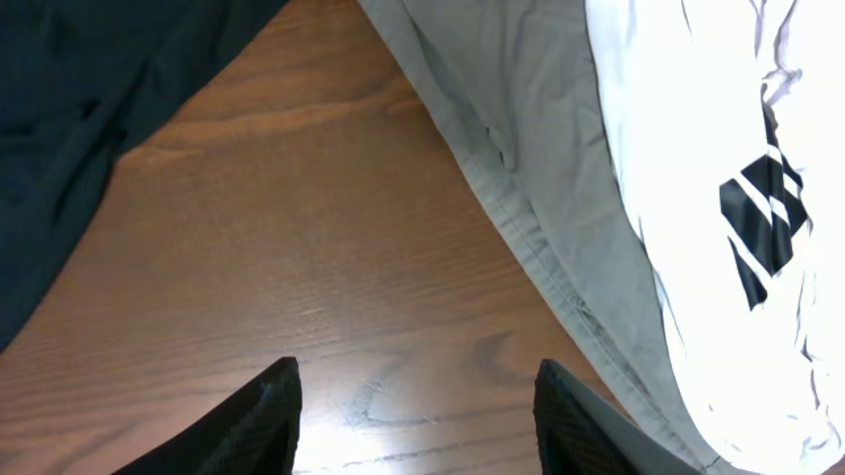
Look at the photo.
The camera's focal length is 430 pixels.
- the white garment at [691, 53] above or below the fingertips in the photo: Above
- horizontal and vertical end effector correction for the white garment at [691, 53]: Right by 20.0 cm, up by 6.4 cm
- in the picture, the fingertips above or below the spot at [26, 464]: Above
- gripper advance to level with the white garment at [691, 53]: 27.1 cm
